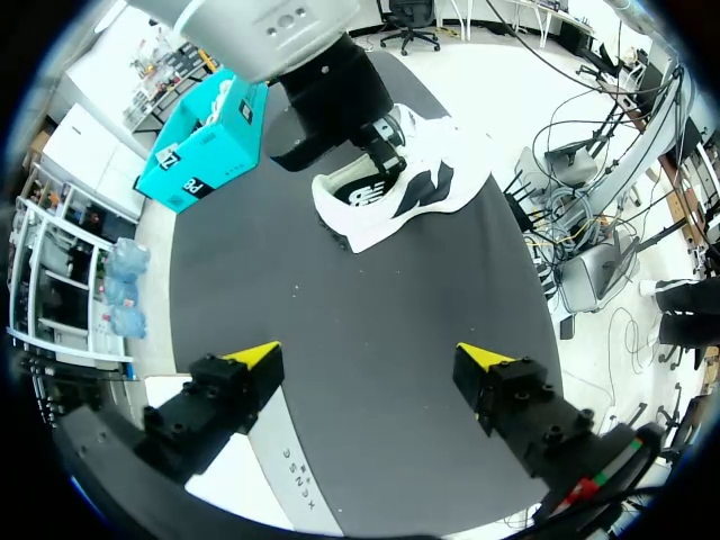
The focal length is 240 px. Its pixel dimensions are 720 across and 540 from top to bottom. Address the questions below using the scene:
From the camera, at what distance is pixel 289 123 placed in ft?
0.57

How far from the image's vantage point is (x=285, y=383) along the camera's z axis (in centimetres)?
31.2

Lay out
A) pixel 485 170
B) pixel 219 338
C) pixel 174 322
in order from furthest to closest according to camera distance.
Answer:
pixel 174 322 > pixel 219 338 > pixel 485 170

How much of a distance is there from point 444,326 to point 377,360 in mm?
100

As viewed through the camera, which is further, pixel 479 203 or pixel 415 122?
pixel 479 203

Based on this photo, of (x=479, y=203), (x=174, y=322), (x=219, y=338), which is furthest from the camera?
(x=174, y=322)

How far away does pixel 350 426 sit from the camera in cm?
27.7

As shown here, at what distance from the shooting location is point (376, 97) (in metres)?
0.15

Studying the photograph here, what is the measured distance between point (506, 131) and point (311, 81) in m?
1.61

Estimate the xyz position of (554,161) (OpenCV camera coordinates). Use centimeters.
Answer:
(81.6, -44.7, 70.6)

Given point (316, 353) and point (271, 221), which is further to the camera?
point (271, 221)

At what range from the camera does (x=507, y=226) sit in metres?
0.31

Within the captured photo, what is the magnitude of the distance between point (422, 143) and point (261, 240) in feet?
0.99

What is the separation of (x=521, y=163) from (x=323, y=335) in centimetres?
112.2

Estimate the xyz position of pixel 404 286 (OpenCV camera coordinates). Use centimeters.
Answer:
(5.3, 2.9, 31.7)

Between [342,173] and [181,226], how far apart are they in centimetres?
46.2

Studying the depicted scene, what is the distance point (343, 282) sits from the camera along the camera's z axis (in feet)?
1.10

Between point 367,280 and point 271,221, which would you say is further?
point 271,221

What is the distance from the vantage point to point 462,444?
9.39 inches

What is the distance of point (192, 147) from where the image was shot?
1.068ft

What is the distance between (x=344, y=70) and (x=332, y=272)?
0.27m

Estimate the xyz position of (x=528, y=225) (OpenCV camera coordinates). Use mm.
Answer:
(739, -178, 882)

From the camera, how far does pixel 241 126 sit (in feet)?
1.26
